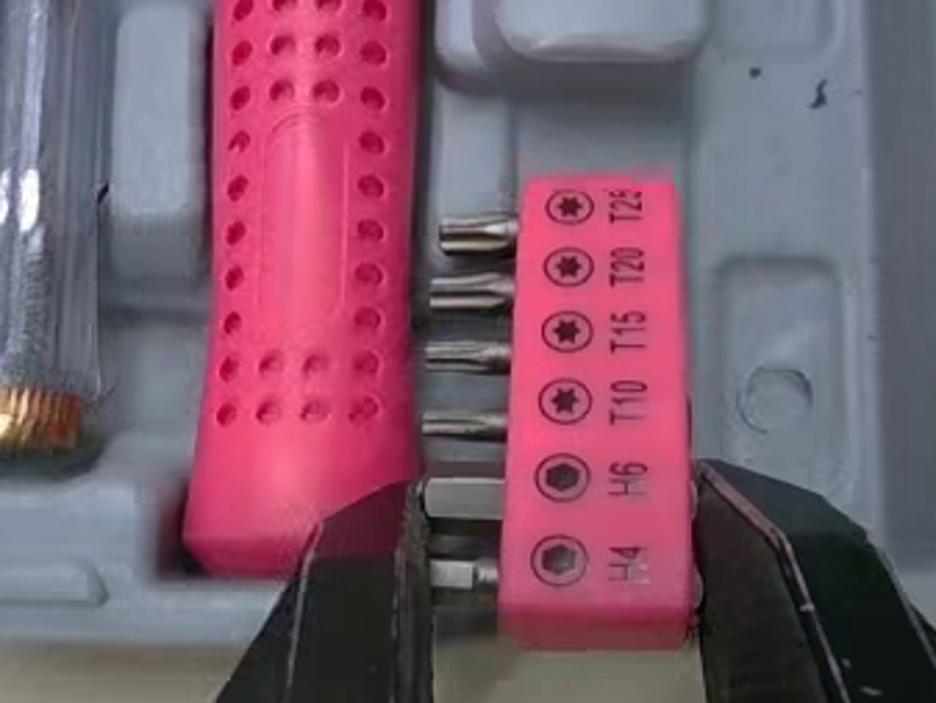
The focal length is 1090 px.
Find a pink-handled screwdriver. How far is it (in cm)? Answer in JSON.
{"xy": [309, 429], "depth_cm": 10.5}
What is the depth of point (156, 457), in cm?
11.5
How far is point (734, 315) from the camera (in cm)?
11.6
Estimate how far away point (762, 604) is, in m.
0.077
